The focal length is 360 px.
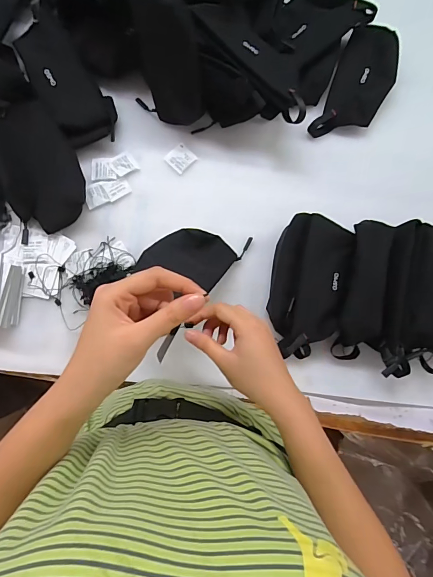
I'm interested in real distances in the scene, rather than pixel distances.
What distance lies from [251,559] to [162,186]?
510 mm

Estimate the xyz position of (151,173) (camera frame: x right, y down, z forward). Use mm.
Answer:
(-107, -189, 585)

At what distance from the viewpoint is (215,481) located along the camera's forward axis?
26.6cm

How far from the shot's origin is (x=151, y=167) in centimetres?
58.5

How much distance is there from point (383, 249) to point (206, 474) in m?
0.390

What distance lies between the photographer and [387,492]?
40.20 inches

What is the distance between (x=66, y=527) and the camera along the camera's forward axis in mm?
202

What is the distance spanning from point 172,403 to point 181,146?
1.360 feet

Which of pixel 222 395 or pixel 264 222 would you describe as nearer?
pixel 222 395

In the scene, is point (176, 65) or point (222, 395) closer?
point (222, 395)

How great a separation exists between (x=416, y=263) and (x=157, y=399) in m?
0.396

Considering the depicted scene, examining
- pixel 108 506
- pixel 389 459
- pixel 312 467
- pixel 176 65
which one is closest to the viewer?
pixel 108 506

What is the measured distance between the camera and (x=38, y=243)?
1.820 feet

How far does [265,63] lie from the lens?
1.772 feet

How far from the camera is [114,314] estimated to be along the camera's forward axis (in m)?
0.267

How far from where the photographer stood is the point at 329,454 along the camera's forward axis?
0.352 meters

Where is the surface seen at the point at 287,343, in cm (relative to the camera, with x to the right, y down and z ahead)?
(10.3, 8.0, 52.0)

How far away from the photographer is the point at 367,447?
103.9cm

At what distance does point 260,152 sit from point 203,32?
0.189 metres

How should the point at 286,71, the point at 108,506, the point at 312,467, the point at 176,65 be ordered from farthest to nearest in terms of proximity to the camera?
1. the point at 286,71
2. the point at 176,65
3. the point at 312,467
4. the point at 108,506

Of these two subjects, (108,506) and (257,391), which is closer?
(108,506)

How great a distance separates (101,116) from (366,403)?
60.9 centimetres

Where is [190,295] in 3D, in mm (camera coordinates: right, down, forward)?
(-20, 6, 279)
